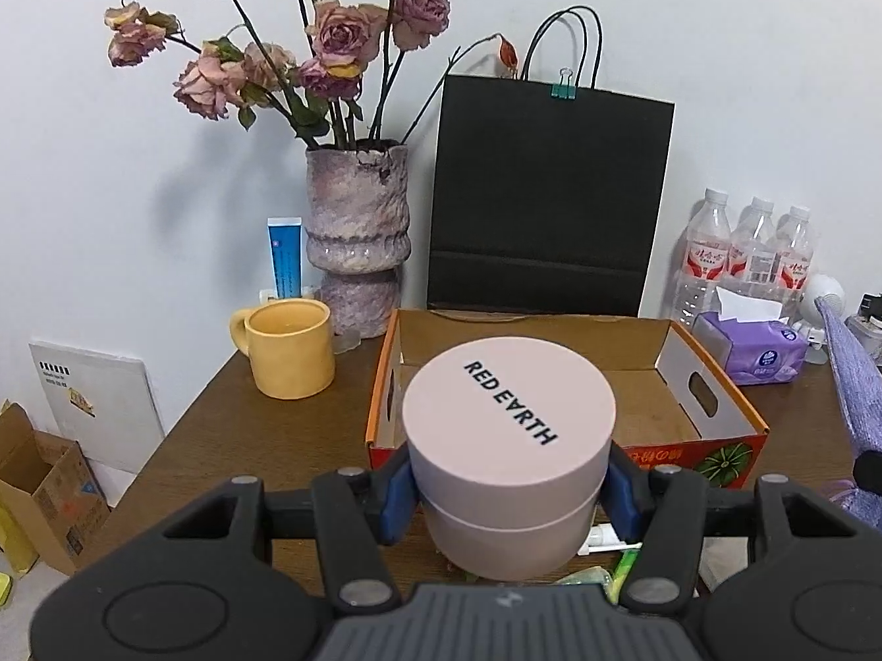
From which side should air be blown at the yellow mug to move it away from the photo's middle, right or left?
right
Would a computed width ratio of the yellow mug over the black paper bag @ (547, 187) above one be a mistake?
yes
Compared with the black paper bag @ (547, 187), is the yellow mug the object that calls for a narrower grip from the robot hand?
yes
